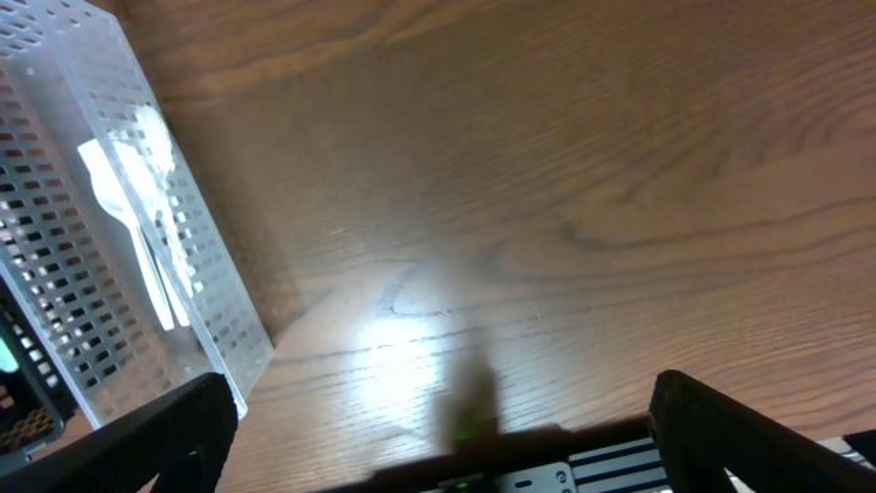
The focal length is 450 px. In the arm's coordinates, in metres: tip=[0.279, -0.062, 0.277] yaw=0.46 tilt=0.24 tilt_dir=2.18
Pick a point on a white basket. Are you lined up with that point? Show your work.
White basket: at (77, 255)
Where the gripper would land: (448, 220)
Error right in the image ≈ -0.312 m
Error up in the image ≈ -0.028 m
Image right, in the arm's axes = (cos(yaw), sin(yaw)) = (cos(0.46), sin(0.46)) = (0.896, 0.444)
Image up, in the arm's axes = (-sin(yaw), cos(yaw)) = (-0.444, 0.896)
Move = error right × image right + error up × image up = -0.312 × (0.896, 0.444) + (-0.028) × (-0.444, 0.896) = (-0.267, -0.164) m
Goal = tip + move = (0.279, -0.062) + (-0.267, -0.164) = (0.012, -0.226) m
Length of the move = √((-0.267)² + (-0.164)²) = 0.313 m
Lined up (within 0.02 m)? 0.313 ≥ 0.02, so no
